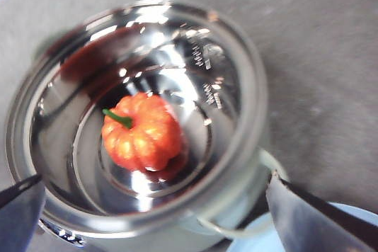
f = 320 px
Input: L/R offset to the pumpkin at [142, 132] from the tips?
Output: left by 0.013 meters
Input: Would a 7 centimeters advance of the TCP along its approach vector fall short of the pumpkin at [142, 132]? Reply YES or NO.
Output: YES
